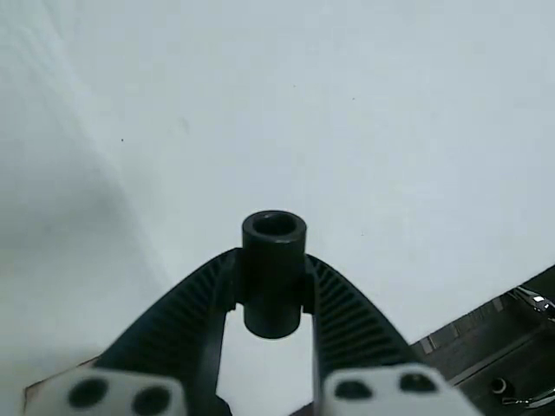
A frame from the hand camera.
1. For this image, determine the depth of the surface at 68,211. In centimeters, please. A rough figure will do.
22
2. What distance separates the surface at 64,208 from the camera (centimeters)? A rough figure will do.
22
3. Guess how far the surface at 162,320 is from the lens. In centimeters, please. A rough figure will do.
10
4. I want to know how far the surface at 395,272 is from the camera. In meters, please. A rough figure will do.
0.25
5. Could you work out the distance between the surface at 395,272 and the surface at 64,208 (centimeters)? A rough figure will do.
20
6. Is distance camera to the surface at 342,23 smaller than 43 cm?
yes
